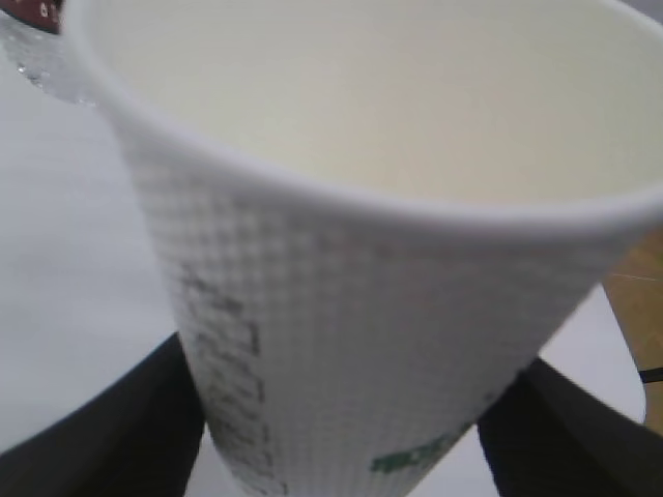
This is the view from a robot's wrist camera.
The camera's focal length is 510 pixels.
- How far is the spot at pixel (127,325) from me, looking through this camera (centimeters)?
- about 25 centimeters
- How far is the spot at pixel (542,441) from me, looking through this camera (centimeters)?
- about 9 centimeters
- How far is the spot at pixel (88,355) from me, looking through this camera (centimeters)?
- about 23 centimeters
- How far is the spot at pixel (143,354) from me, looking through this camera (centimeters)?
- about 24 centimeters
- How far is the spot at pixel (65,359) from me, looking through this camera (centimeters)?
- about 23 centimeters
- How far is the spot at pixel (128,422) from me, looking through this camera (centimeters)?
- about 8 centimeters
